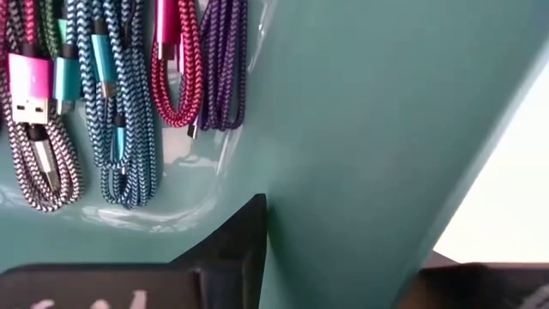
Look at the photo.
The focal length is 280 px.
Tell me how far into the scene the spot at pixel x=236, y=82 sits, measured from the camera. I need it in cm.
Its depth is about 13.5 cm.
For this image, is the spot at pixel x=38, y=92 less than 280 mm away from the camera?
yes
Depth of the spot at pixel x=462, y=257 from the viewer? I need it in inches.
Close to 9.2 in.
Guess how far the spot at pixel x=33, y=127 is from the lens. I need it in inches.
Around 5.1 in.
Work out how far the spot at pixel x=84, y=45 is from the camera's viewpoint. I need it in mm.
Depth: 114 mm.
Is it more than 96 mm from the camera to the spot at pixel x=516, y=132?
yes
